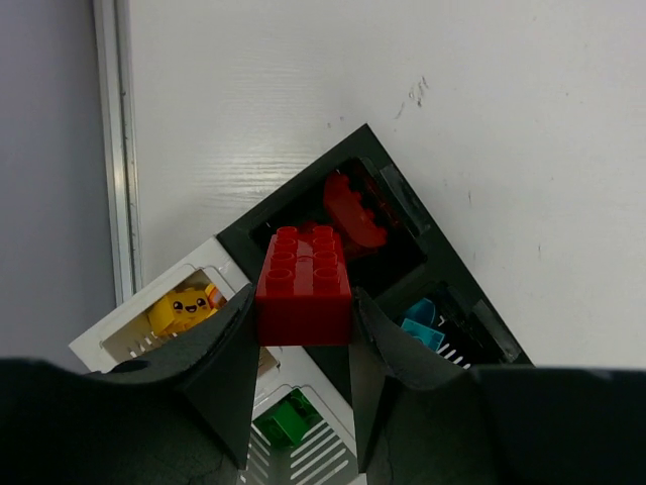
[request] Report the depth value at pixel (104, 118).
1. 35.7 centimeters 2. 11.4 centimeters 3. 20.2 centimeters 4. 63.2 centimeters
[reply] 1
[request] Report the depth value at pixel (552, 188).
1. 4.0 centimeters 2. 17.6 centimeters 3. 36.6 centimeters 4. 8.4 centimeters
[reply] 3
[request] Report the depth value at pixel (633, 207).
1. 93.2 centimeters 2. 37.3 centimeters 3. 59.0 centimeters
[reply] 2
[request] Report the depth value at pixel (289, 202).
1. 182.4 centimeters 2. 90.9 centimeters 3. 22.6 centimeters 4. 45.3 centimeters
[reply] 3
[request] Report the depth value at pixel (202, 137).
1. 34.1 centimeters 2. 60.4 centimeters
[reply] 1
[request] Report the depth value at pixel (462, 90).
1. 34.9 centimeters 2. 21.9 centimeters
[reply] 1
